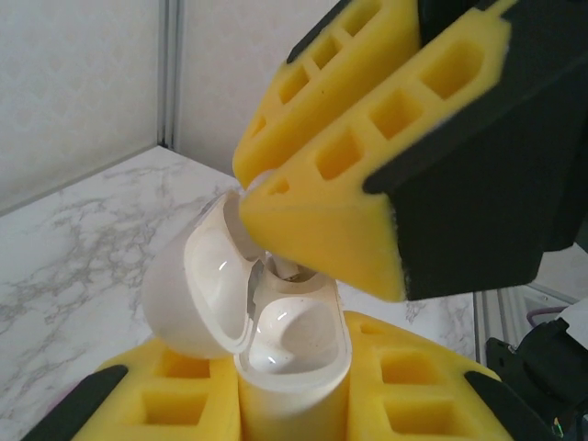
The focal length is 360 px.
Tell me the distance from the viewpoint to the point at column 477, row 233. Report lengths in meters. Somewhere near 0.07 meters.
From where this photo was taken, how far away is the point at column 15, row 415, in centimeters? Approximately 33 centimeters.
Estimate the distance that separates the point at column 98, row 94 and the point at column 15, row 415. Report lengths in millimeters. About 519 millimeters, straight-line.
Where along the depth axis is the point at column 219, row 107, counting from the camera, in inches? Roughly 31 inches from the viewpoint.
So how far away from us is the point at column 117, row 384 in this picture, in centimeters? 6 centimeters, roughly.
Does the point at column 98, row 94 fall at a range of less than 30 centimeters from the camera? no
